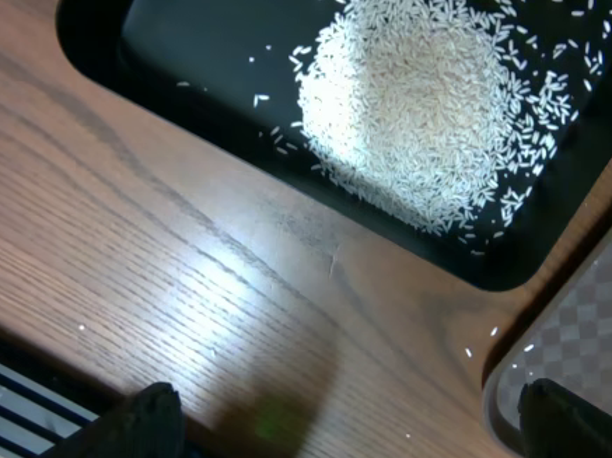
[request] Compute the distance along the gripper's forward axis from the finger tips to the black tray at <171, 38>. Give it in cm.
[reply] 20.2
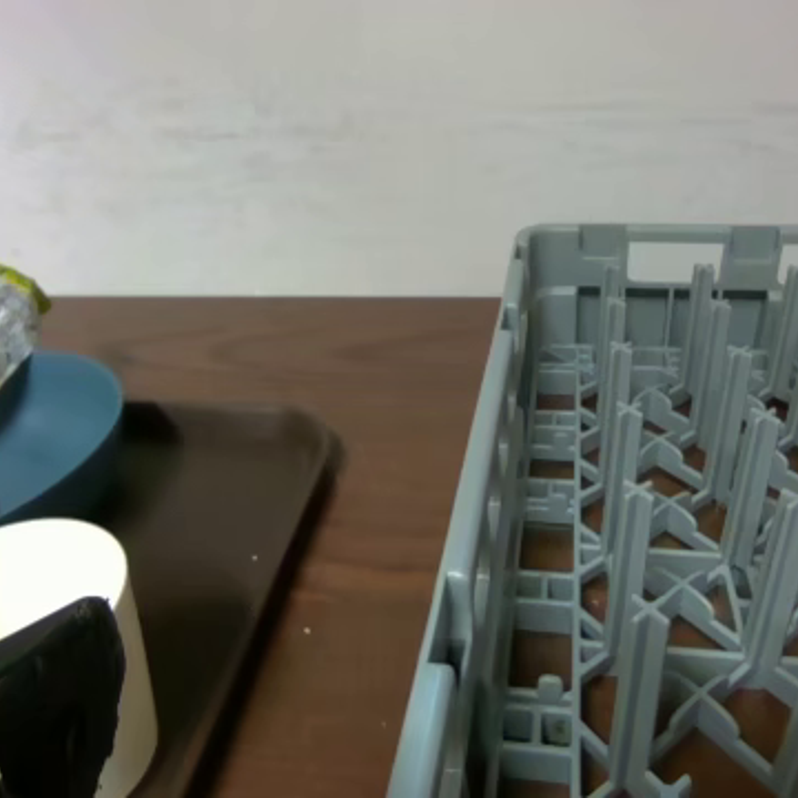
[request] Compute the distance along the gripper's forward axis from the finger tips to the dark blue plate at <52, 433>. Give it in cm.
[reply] 30.6
